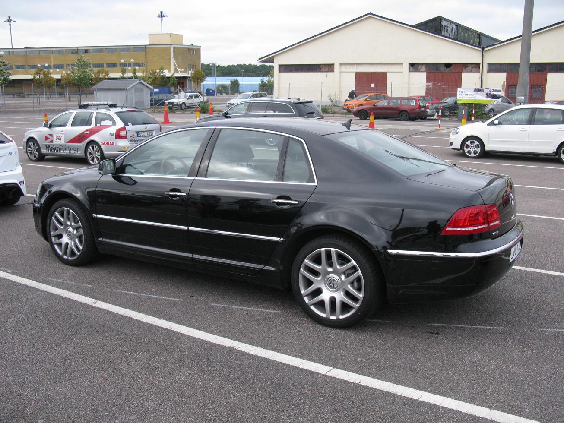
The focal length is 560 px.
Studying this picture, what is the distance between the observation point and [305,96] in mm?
49969

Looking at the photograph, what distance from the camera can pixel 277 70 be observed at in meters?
51.2

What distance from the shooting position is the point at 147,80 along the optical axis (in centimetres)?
5697

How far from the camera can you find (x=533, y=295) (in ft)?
16.5

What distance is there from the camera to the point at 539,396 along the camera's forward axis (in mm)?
3354

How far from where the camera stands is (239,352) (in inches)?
156

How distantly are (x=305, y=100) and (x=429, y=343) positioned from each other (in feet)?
47.1

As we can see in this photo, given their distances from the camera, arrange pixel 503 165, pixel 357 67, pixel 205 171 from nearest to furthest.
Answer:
pixel 205 171 → pixel 503 165 → pixel 357 67

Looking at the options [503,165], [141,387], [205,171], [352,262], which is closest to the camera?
[141,387]

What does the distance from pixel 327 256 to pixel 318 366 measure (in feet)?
2.87

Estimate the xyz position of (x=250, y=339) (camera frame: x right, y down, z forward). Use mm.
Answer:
(-238, 961, 4180)

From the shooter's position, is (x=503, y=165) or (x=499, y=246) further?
(x=503, y=165)

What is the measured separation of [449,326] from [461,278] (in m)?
0.62

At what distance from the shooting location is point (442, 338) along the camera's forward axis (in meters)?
4.20

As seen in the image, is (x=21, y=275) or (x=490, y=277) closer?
(x=490, y=277)

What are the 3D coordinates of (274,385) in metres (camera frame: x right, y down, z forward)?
(-0.05, 1.10, 3.52)

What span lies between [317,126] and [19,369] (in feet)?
9.87

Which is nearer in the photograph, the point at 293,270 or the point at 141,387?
the point at 141,387

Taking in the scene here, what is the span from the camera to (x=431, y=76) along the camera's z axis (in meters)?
46.4

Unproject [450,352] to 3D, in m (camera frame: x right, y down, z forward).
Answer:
(1.20, 1.00, 3.96)

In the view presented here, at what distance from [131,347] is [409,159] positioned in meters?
2.75

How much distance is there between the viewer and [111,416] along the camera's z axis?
10.5ft

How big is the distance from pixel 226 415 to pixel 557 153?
43.4ft
